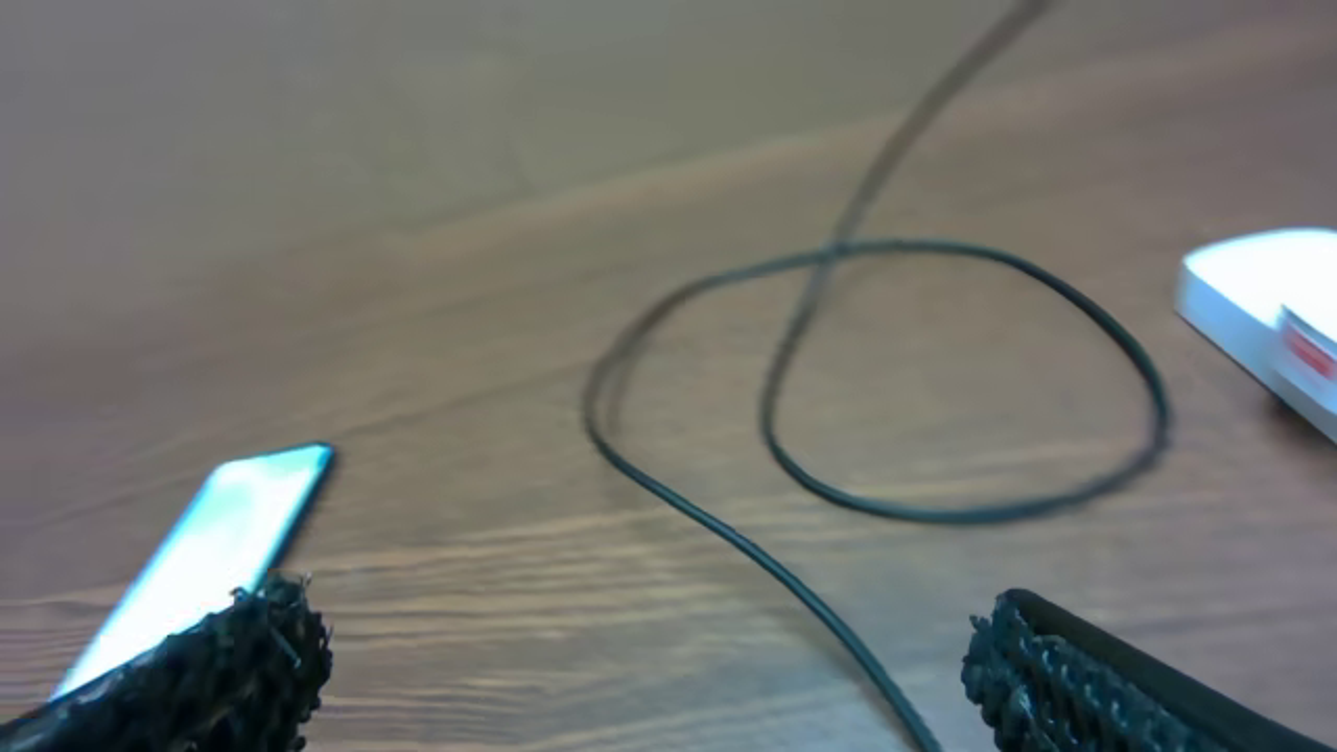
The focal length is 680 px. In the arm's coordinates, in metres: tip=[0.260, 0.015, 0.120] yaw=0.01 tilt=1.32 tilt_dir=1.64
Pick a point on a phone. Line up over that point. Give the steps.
Phone: pixel (220, 550)
Spot straight below the gripper: below the image
Error right in the image ≈ -0.256 m
Error up in the image ≈ 0.147 m
Image right, in the arm's axes = (cos(yaw), sin(yaw)) = (cos(0.01), sin(0.01)) = (1.000, 0.010)
Image up, in the arm's axes = (-sin(yaw), cos(yaw)) = (-0.010, 1.000)
Move = error right * image right + error up * image up = -0.256 * (1.000, 0.010) + 0.147 * (-0.010, 1.000) = (-0.257, 0.144) m
Goal = tip + move = (0.260, 0.015) + (-0.257, 0.144) = (0.003, 0.159) m
Length of the move = sqrt((-0.257)^2 + 0.144^2) = 0.295 m
Lined up before moving (within 0.02 m)? 0.295 >= 0.02, so no
